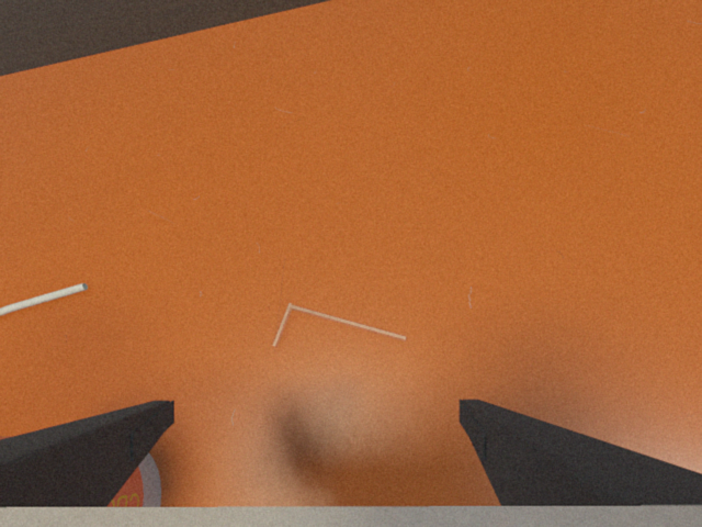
Let me know the depth of pixel (202, 502).
a. 19.9 cm
b. 60.9 cm
c. 34.8 cm
d. 106.5 cm
Answer:
a. 19.9 cm
Report the point-to-point distance between the hex key at (332, 318) and pixel (187, 88).
a. 74.9 cm
b. 51.5 cm
c. 35.4 cm
d. 24.3 cm
Answer:
d. 24.3 cm
What depth does the camera see the hex key at (332, 318) at?
a. 22.5 cm
b. 48.8 cm
c. 105.8 cm
Answer:
a. 22.5 cm
distance from camera to pixel (123, 284)?
a. 25.9 cm
b. 45.7 cm
Answer:
a. 25.9 cm
Report the depth value at pixel (559, 190).
a. 11.2 cm
b. 24.1 cm
Answer:
b. 24.1 cm
What is the depth value of pixel (187, 88)?
a. 32.9 cm
b. 17.6 cm
Answer:
a. 32.9 cm
how far away is pixel (202, 502) from pixel (123, 284)
a. 22.0 cm
b. 14.4 cm
Answer:
b. 14.4 cm
